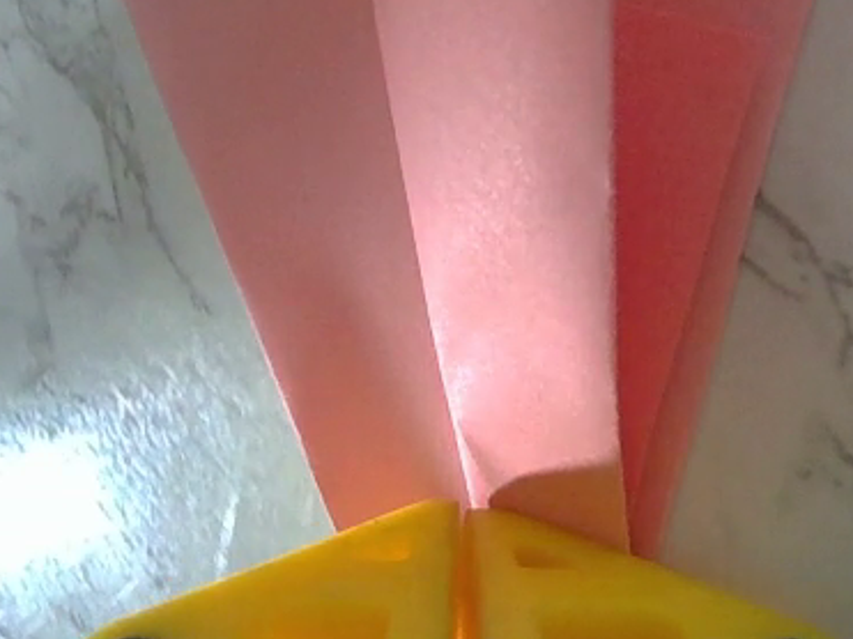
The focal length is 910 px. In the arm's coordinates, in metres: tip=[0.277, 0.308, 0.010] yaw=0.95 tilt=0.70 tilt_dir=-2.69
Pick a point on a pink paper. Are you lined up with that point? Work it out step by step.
Pink paper: at (474, 120)
Spot straight below the gripper: (479, 547)
Error right in the picture ~ 0.002 m
Error up in the picture ~ 0.045 m
Picture right, in the arm's axes = (cos(yaw), sin(yaw)) = (cos(0.95), sin(0.95)) = (0.582, 0.813)
Picture up, in the arm's axes = (-sin(yaw), cos(yaw)) = (-0.813, 0.582)
Move = error right * picture right + error up * picture up = 0.002 * (0.582, 0.813) + 0.045 * (-0.813, 0.582) = (-0.035, 0.028) m
Goal = tip + move = (0.277, 0.308) + (-0.035, 0.028) = (0.242, 0.336) m
Length of the move = sqrt((-0.035)**2 + 0.028**2) = 0.045 m
Lined up (within 0.02 m)? 0.045 >= 0.02, so no
